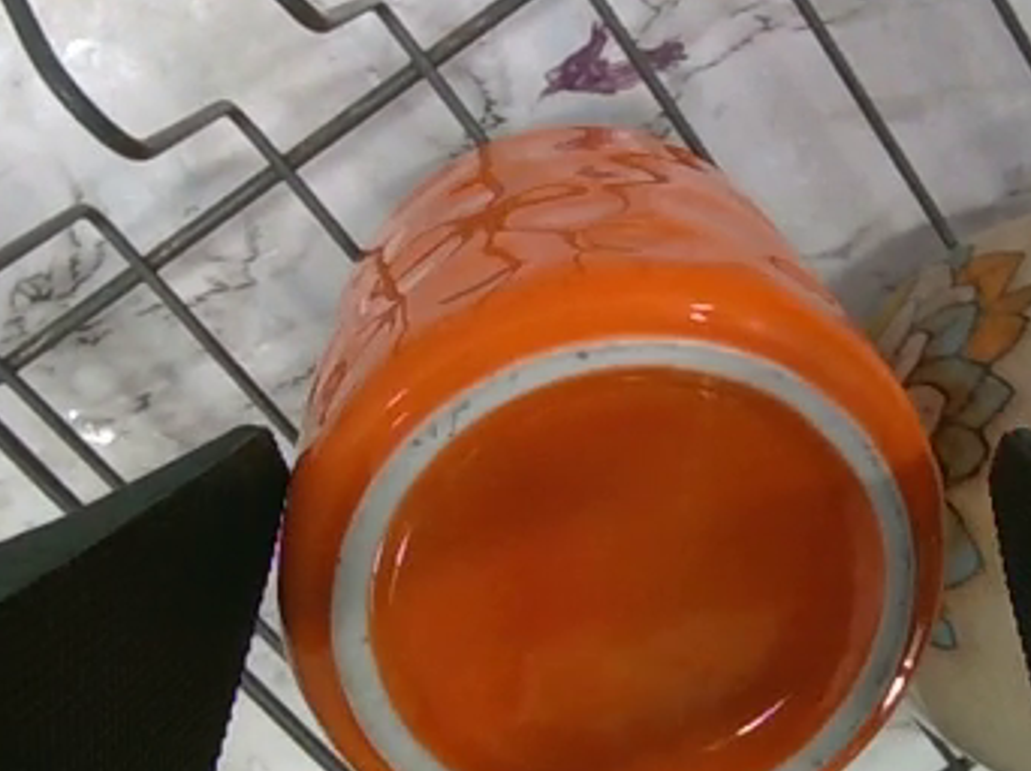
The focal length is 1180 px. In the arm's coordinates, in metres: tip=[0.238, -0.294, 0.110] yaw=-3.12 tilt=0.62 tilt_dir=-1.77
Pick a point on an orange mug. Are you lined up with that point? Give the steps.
Orange mug: pixel (607, 585)
Spot straight below the gripper: (635, 455)
Gap right in the image ≈ -0.004 m
Gap up in the image ≈ -0.012 m
Image right, in the arm's axes = (cos(yaw), sin(yaw)) = (cos(-3.12), sin(-3.12)) = (-1.000, -0.022)
Image up, in the arm's axes = (-sin(yaw), cos(yaw)) = (0.022, -1.000)
Move = gap right · image right + gap up · image up = -0.004 · (-1.000, -0.022) + (-0.012) · (0.022, -1.000) = (0.004, 0.012) m
New position = tip + move = (0.238, -0.294) + (0.004, 0.012) = (0.242, -0.282) m
Length of the move = √(0.004² + 0.012²) = 0.013 m
Lined up (within 0.02 m)? 0.013 < 0.02, so yes
